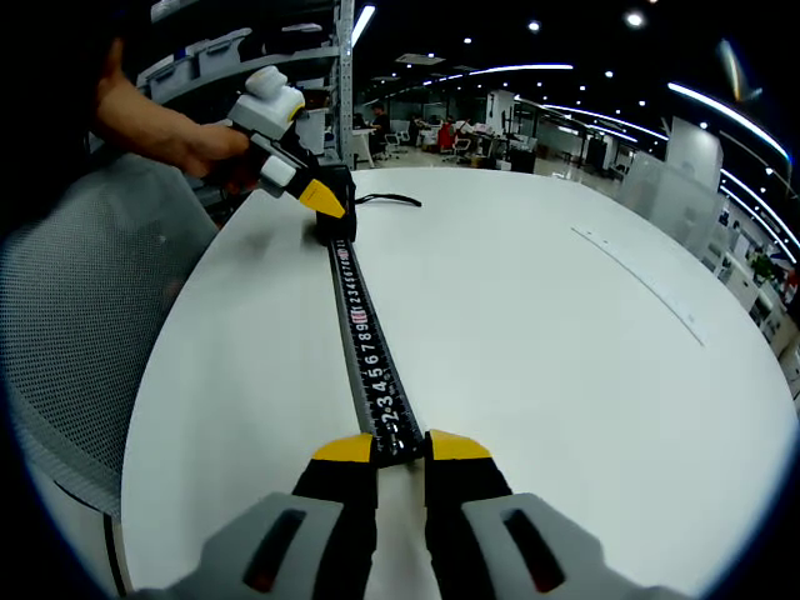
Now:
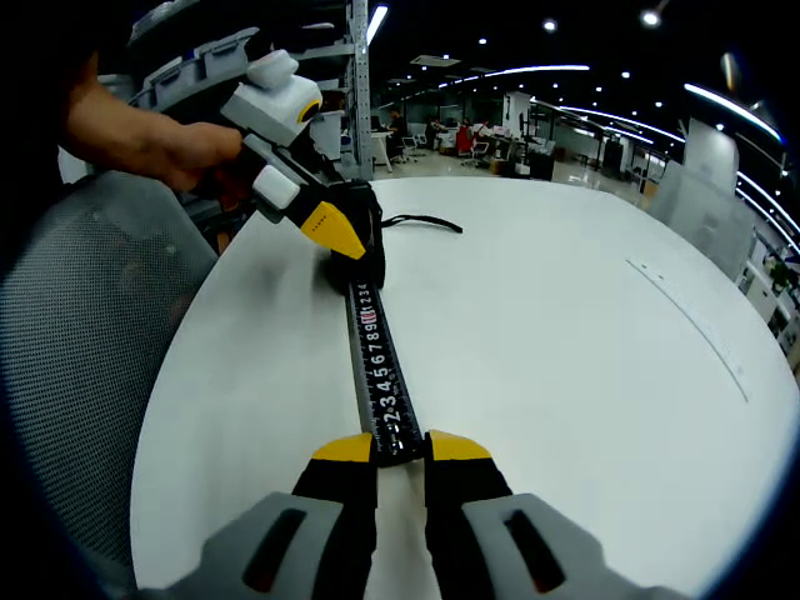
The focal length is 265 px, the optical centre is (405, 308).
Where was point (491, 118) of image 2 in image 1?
[474, 115]
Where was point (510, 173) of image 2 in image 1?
[491, 167]
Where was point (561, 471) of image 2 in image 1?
[484, 356]
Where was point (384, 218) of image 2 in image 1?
[359, 199]
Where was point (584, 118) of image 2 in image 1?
[568, 116]
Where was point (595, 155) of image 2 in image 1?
[578, 153]
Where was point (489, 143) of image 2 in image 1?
[471, 140]
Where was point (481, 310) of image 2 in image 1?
[428, 256]
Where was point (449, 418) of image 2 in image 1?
[395, 316]
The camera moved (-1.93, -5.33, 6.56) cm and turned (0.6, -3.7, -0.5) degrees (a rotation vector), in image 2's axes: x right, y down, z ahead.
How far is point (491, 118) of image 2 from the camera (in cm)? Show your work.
Same point in image 1: (474, 115)
Lens distortion: too large to triangulate
Estimated depth ≈ 467.9 cm
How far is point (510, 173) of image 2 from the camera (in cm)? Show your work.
Same point in image 1: (491, 167)
Lens distortion: too large to triangulate
Estimated depth ≈ 388.1 cm
